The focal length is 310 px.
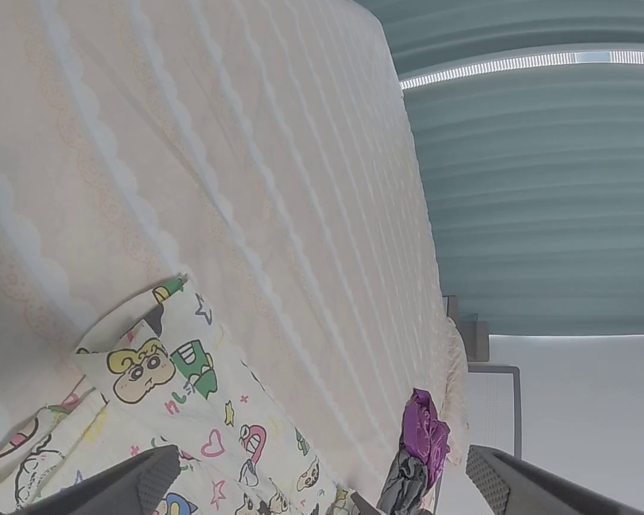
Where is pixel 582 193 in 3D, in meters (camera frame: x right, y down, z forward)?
(1.320, -0.372, 1.282)

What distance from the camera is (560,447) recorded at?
1211 mm

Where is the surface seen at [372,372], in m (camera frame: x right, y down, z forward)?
(0.098, 0.219, 0.558)

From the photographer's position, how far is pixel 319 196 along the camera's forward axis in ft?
1.42

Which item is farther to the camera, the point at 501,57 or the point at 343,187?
the point at 501,57

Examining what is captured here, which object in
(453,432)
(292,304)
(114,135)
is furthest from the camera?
(453,432)

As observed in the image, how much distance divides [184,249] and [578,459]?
79.83 inches

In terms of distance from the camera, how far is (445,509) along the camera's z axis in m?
1.20

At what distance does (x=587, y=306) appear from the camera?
159.5cm

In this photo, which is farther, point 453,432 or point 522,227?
point 522,227

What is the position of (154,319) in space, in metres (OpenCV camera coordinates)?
(-0.109, 0.038, 0.182)

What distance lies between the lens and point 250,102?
0.32 metres

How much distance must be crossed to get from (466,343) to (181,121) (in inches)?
85.65

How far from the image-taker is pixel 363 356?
0.52 meters

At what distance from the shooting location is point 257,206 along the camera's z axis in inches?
12.29

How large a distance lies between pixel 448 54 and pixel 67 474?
5.398 ft

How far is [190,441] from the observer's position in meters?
0.18

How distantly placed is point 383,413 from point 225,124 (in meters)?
0.61

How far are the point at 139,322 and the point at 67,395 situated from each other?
0.06m

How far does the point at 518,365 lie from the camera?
1.74 m

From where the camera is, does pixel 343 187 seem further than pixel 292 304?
Yes

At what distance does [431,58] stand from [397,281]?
1.11 meters

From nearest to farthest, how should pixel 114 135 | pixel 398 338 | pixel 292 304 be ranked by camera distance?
1. pixel 114 135
2. pixel 292 304
3. pixel 398 338
